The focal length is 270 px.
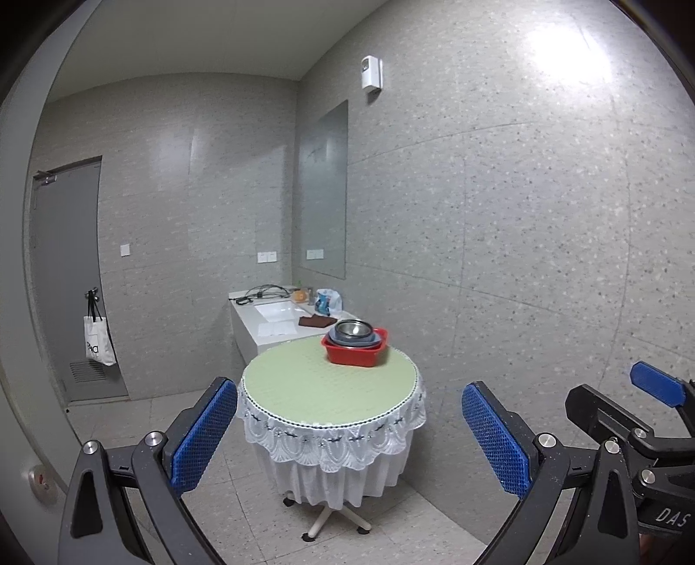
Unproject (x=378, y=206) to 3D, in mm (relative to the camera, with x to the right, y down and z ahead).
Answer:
(157, -480, 1281)

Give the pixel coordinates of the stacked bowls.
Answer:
(352,334)

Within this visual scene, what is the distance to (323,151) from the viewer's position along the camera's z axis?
1.677 m

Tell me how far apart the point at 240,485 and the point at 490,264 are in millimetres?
1694

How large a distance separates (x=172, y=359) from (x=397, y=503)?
6.826 feet

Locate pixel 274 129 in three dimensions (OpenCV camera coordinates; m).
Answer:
(-0.657, -1.548, 1.982)

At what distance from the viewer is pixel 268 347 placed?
4.177ft

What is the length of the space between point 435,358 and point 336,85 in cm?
183.6

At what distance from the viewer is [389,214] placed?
1.222m

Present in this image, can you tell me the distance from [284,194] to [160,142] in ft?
4.075

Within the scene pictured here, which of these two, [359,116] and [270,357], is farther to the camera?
[359,116]

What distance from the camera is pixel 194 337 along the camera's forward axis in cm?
205.0

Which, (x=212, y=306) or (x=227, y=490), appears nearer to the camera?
(x=227, y=490)

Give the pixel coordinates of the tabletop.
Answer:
[313, 382]

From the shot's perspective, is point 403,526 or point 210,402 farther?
point 403,526

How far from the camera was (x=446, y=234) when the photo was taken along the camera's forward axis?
3.163 ft

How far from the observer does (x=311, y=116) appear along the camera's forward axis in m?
1.778

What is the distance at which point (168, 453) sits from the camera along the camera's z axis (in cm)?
6.1

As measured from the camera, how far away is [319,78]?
1.591 m
